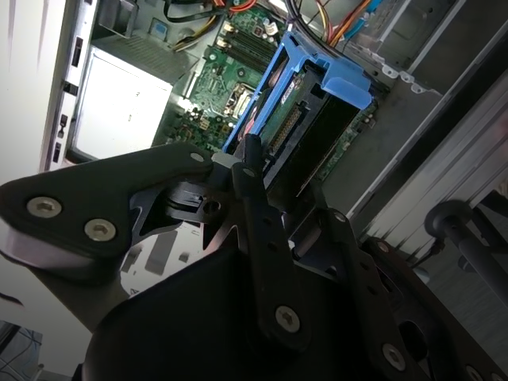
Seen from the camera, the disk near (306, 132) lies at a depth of 0.127 m.
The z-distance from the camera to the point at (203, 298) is 0.069 m.
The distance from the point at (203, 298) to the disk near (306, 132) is 0.082 m.
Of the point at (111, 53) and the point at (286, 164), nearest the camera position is the point at (286, 164).
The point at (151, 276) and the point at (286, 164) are 0.387 m apart.
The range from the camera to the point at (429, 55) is 0.389 m.
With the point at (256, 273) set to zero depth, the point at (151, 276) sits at 0.385 m.
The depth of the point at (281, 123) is 0.139 m.
